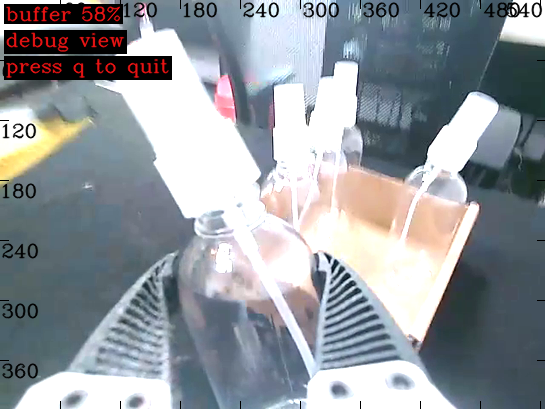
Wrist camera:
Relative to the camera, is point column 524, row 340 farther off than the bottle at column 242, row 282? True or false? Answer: True.
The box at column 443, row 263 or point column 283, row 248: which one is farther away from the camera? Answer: The box at column 443, row 263.
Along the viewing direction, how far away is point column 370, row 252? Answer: 320 mm.
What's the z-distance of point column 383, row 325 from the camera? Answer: 90 mm.
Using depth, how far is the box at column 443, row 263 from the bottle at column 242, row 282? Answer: 182 mm.
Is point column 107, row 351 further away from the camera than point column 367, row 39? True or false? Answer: False.
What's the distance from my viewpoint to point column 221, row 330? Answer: 109 mm.
